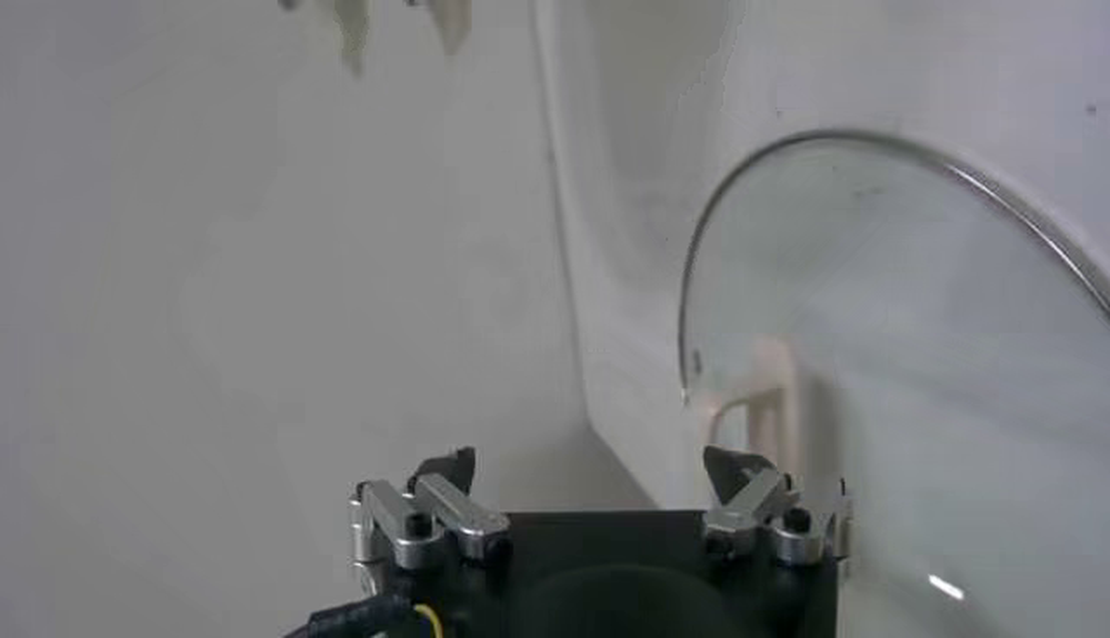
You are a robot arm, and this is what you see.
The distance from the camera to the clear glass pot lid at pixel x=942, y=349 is 209 mm.
